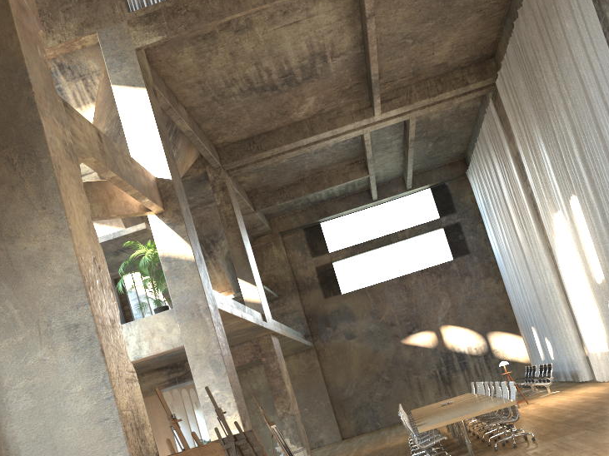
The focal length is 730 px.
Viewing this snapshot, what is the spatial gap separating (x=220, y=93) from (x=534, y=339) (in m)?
14.1

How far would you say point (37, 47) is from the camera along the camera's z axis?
6.94m

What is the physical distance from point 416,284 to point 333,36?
14.3 meters

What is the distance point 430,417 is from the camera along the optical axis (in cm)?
1338

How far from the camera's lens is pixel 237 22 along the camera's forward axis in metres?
15.4

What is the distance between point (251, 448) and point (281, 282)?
72.3 feet

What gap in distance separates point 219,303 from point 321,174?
42.8ft

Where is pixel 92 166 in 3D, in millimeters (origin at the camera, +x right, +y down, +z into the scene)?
(-2962, -849, 10584)

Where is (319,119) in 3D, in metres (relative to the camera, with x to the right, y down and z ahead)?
(0.43, -3.01, 21.11)

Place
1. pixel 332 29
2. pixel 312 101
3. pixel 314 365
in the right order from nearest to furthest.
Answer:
pixel 332 29 → pixel 312 101 → pixel 314 365

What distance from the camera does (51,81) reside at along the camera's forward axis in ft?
22.9

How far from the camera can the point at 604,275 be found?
51.6 feet

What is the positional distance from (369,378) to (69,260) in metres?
23.7

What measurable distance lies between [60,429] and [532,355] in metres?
23.2

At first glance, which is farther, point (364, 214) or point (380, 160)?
point (364, 214)

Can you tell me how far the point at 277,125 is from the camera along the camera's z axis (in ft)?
68.8

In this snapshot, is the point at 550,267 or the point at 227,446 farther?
the point at 550,267

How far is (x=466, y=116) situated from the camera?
81.9ft

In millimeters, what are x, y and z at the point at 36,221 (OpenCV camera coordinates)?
(-2223, -42, 6219)

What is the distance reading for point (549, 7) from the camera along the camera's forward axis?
48.9 ft

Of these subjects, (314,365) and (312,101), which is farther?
(314,365)

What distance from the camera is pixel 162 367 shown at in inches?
795

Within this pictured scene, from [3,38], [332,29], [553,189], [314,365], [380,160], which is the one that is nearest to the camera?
[3,38]
